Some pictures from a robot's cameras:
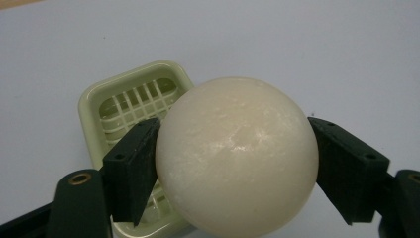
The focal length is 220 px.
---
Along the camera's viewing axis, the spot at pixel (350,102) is 20 cm out.
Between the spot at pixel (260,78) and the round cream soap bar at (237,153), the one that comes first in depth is the round cream soap bar at (237,153).
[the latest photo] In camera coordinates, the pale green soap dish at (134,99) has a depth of 18 cm.
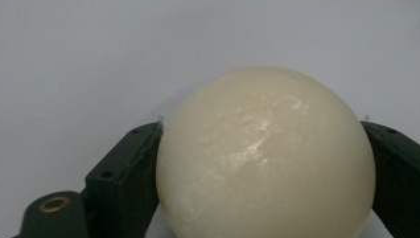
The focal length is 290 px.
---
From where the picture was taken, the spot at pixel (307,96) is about 8 cm away.
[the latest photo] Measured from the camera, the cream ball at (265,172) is 7 cm away.
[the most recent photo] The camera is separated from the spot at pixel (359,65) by 13 cm.
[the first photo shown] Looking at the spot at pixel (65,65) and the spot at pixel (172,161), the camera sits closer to the spot at pixel (172,161).
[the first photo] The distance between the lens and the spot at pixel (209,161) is 7 cm.
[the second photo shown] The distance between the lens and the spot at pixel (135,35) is 15 cm.
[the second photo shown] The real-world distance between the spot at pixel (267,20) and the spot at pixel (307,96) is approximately 8 cm.
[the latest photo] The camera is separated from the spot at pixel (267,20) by 15 cm.
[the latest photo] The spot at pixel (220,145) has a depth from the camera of 7 cm.
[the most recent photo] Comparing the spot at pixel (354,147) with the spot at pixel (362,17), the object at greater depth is the spot at pixel (362,17).
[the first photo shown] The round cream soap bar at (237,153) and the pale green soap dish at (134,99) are 13 cm apart.
